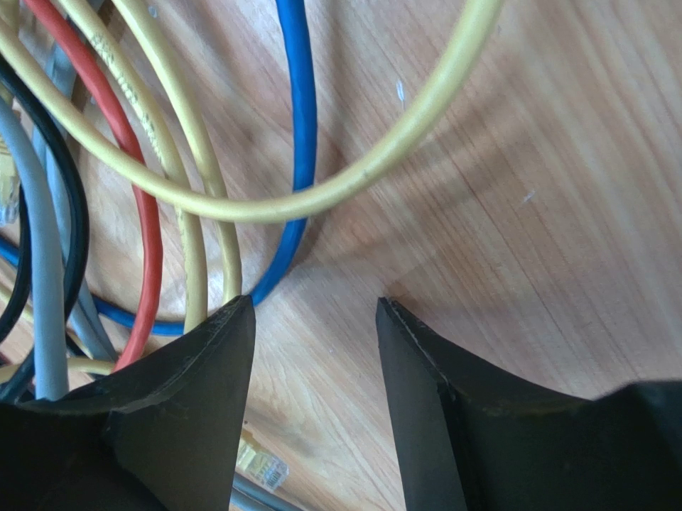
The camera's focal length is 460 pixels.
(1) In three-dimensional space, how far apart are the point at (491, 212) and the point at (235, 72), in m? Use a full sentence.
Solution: From the point at (491, 212) to the point at (235, 72) it is 0.080 metres.
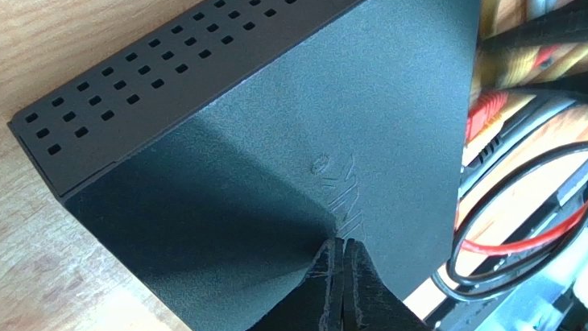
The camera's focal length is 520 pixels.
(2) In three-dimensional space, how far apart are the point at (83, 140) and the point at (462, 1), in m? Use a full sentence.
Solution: From the point at (83, 140) to the point at (462, 1) it is 0.087 metres.
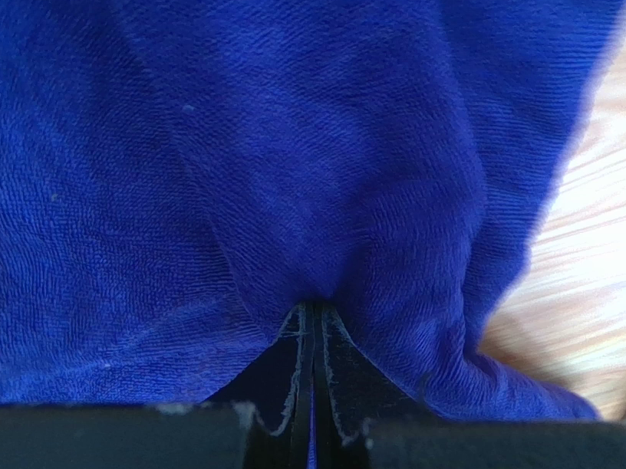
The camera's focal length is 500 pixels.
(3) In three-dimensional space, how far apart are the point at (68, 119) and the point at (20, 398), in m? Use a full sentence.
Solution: From the point at (68, 119) to the point at (20, 398) it is 0.087 metres.
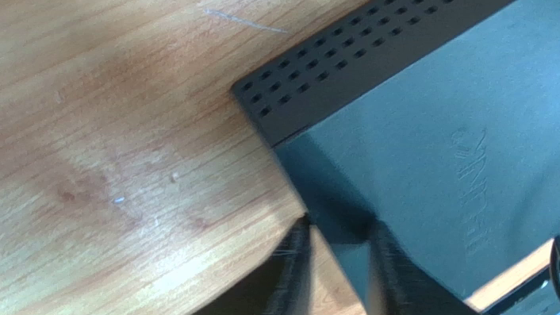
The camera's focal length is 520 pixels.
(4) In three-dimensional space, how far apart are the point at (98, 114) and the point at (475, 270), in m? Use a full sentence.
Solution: From the point at (98, 114) to the point at (475, 270) it is 0.161 metres.
